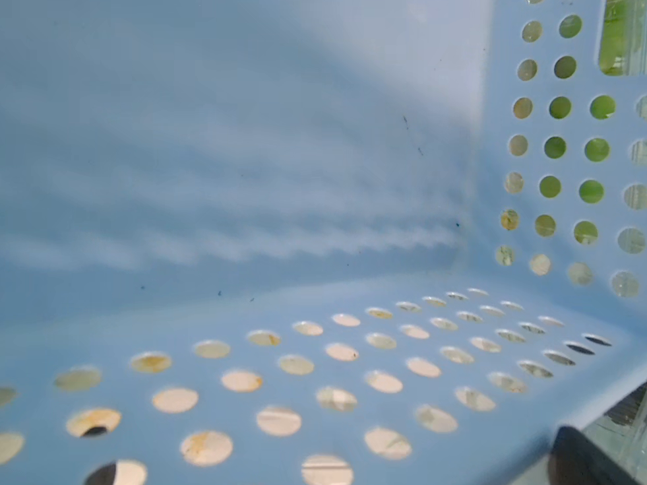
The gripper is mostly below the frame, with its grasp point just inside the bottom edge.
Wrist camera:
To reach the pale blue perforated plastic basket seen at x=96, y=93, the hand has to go left.
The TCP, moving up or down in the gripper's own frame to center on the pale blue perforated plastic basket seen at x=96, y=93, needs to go 0.061 m up.
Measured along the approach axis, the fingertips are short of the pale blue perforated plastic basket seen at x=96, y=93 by 0.045 m.
